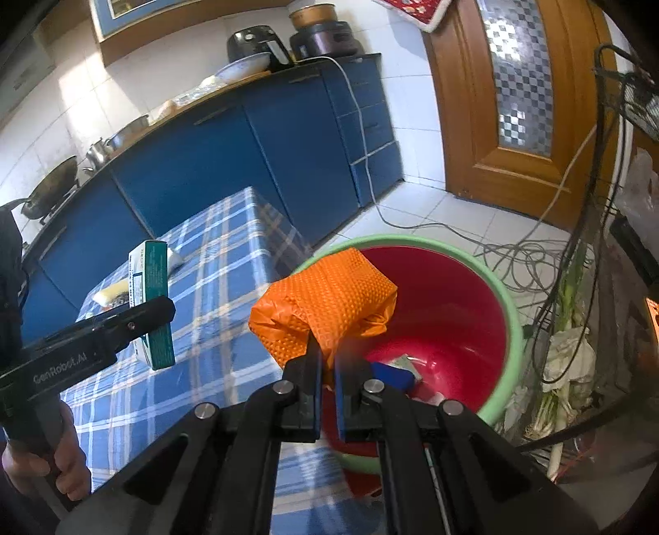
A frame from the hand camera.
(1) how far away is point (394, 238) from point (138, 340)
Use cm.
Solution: 27.5
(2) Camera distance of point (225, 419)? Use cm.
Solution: 6.5
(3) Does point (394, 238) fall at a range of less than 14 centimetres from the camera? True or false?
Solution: false
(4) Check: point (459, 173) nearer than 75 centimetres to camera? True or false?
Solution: false
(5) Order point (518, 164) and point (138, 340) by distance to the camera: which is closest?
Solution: point (138, 340)
